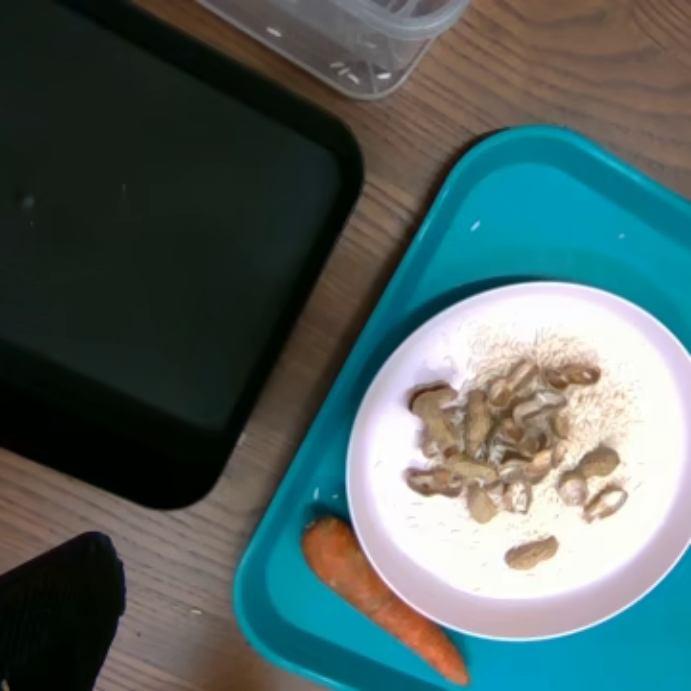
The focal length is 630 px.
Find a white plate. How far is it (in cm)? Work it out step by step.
Position in the image: (432, 567)
Endpoints: (532, 283), (532, 638)
Size in pixels = 638 − 283 = 355 px
Actual size ≈ 18.5 cm
Depth = focal length × actual size ÷ size in pixels = 630 × 18.5 ÷ 355 = 32.8 cm
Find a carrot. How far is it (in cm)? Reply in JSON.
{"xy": [334, 555], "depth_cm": 29.5}
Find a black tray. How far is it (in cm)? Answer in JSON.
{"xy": [75, 210], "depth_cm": 28.1}
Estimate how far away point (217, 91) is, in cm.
27.7
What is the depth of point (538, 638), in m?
0.322
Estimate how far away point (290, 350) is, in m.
0.305
